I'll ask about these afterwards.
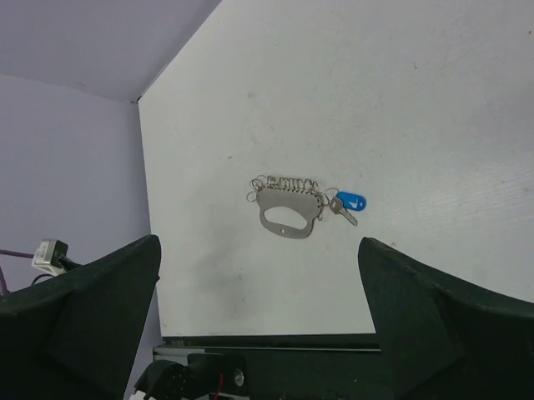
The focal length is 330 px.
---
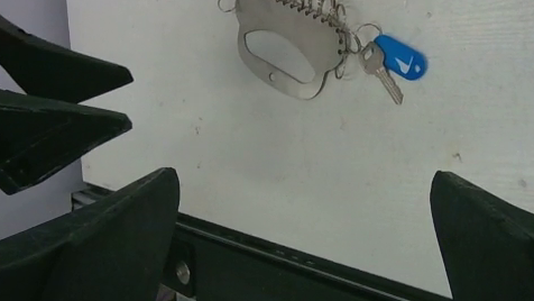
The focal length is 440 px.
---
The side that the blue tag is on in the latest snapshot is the right.
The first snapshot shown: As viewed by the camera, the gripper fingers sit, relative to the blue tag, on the left.
